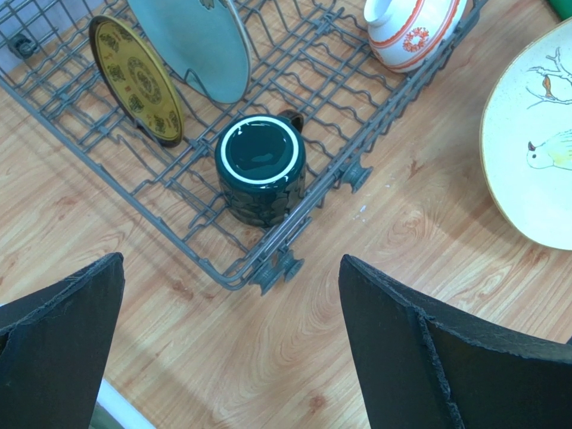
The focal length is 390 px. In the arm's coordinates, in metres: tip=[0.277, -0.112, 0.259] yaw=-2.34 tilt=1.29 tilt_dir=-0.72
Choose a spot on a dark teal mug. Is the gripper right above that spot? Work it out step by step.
Dark teal mug: at (260, 155)
Where the gripper would land: (272, 339)
Error right in the picture ≈ 0.000 m
Error up in the picture ≈ 0.149 m
Picture right, in the arm's axes = (cos(yaw), sin(yaw)) = (cos(-2.34), sin(-2.34)) = (-0.696, -0.718)
Picture up, in the arm's axes = (-sin(yaw), cos(yaw)) = (0.718, -0.696)
Move = error right · picture right + error up · picture up = 0.000 · (-0.696, -0.718) + 0.149 · (0.718, -0.696) = (0.107, -0.104) m
Goal = tip + move = (0.277, -0.112) + (0.107, -0.104) = (0.384, -0.216) m
Length of the move = √(0.107² + (-0.104)²) = 0.149 m
Lined up (within 0.02 m)? 0.149 ≥ 0.02, so no
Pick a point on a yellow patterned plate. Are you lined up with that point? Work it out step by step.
Yellow patterned plate: at (130, 67)
Where the gripper would land: (272, 339)
Error right in the picture ≈ -0.142 m
Error up in the picture ≈ 0.280 m
Picture right, in the arm's axes = (cos(yaw), sin(yaw)) = (cos(-2.34), sin(-2.34)) = (-0.696, -0.718)
Picture up, in the arm's axes = (-sin(yaw), cos(yaw)) = (0.718, -0.696)
Move = error right · picture right + error up · picture up = -0.142 · (-0.696, -0.718) + 0.280 · (0.718, -0.696) = (0.300, -0.093) m
Goal = tip + move = (0.277, -0.112) + (0.300, -0.093) = (0.577, -0.205) m
Length of the move = √(0.300² + (-0.093)²) = 0.314 m
Lined up (within 0.02 m)? 0.314 ≥ 0.02, so no
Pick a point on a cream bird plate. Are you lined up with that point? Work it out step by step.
Cream bird plate: at (544, 134)
Where the gripper would land: (272, 339)
Error right in the picture ≈ 0.247 m
Error up in the picture ≈ 0.161 m
Picture right, in the arm's axes = (cos(yaw), sin(yaw)) = (cos(-2.34), sin(-2.34)) = (-0.696, -0.718)
Picture up, in the arm's axes = (-sin(yaw), cos(yaw)) = (0.718, -0.696)
Move = error right · picture right + error up · picture up = 0.247 · (-0.696, -0.718) + 0.161 · (0.718, -0.696) = (-0.056, -0.289) m
Goal = tip + move = (0.277, -0.112) + (-0.056, -0.289) = (0.221, -0.401) m
Length of the move = √((-0.056)² + (-0.289)²) = 0.294 m
Lined up (within 0.02 m)? 0.294 ≥ 0.02, so no
